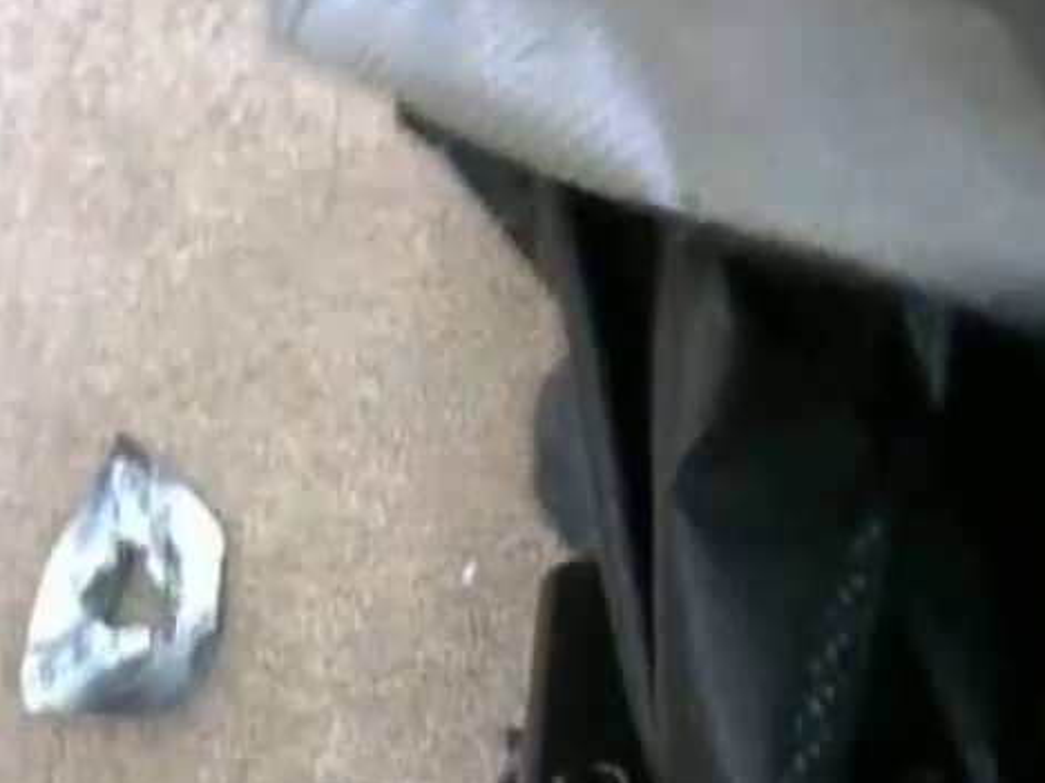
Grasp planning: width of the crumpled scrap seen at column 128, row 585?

5.0 centimeters.

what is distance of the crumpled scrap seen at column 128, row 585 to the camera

31.4 centimeters.

